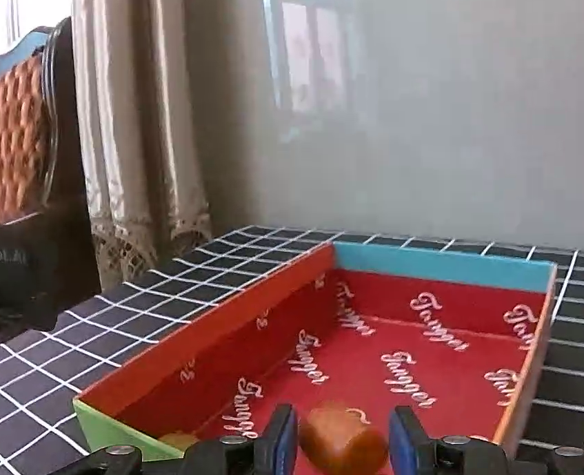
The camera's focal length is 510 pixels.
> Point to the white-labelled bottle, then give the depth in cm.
not in the image
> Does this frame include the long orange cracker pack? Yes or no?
no
> Could you estimate how far the spot at (108,144) is from the camera? (Unit: cm) Leave out the unit.
66
> Depth ordering question: the spot at (220,140) in front of the red box at (206,346) relative to the camera? Yes or no?
no
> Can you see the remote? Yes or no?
no
